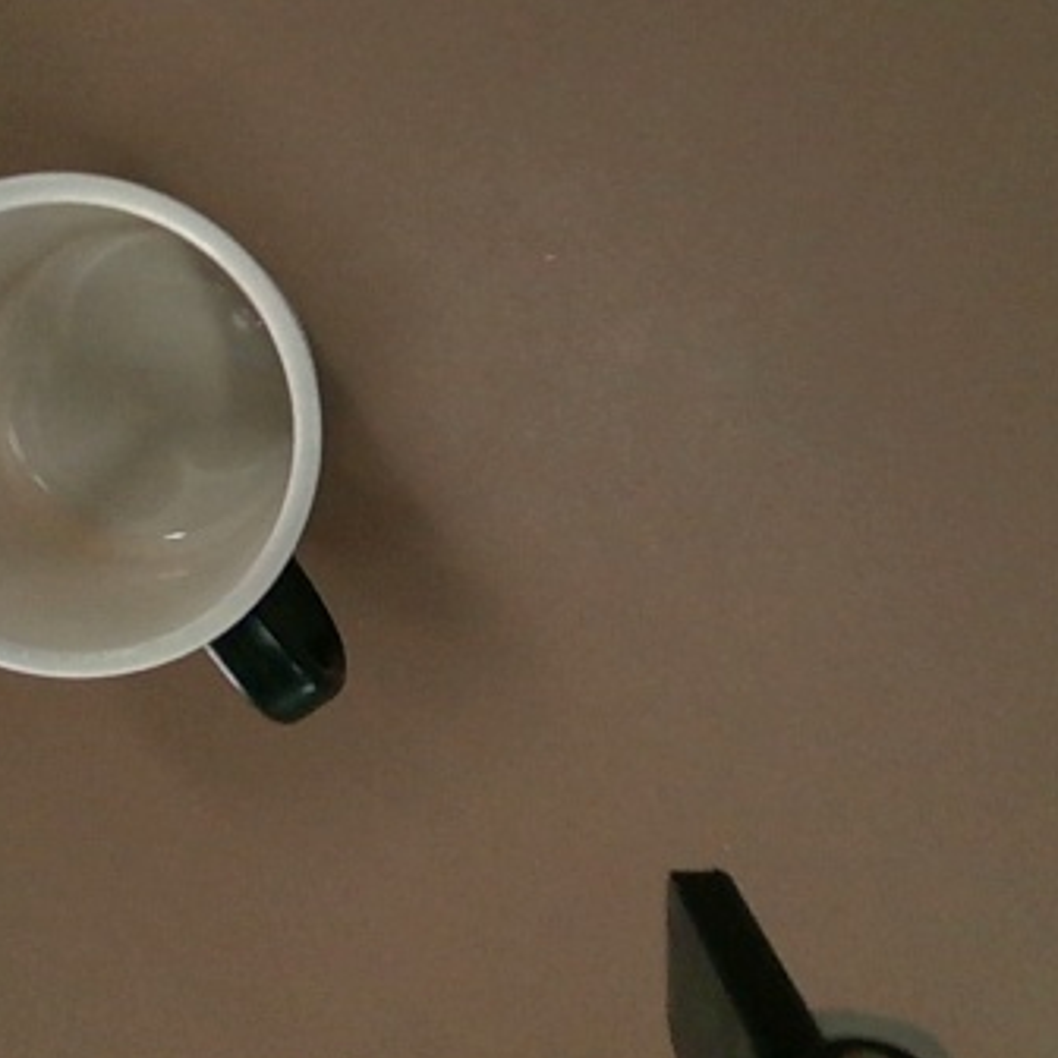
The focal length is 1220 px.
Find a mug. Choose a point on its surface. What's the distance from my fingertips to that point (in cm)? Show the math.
Where the fingertips would meet: pixel (311, 892), depth ≈ 16.4 cm
Mug: pixel (64, 410), depth ≈ 31.2 cm
Forward = object depth − fingertip depth = 31.2 − 16.4 = 14.8 cm
Right of the fingertips ≈ -7.3 cm
Down from the fingertips ≈ -7.0 cm
Total distance = √(forward² + right² + down²) = √(14.8² + (-7.3)² + (-7.0)²) = 17.9 cm
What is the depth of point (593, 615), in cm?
31.9
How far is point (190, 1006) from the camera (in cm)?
33.0
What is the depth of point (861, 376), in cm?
31.4
